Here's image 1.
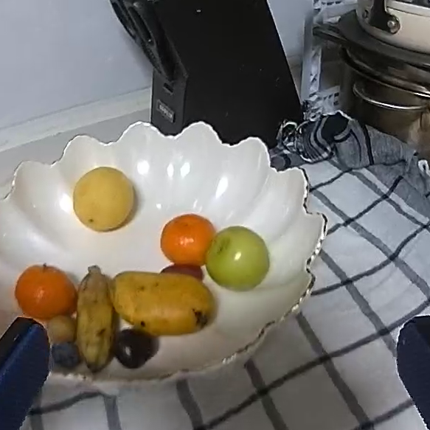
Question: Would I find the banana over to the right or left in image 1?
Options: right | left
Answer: left

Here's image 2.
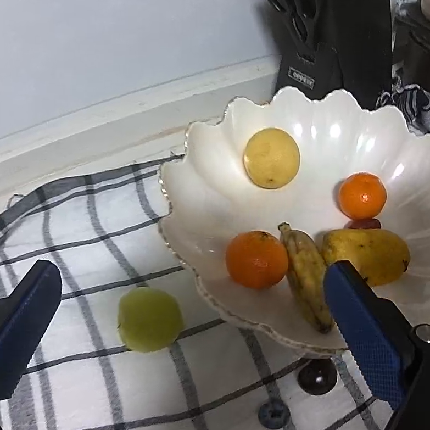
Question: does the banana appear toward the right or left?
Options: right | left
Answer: right

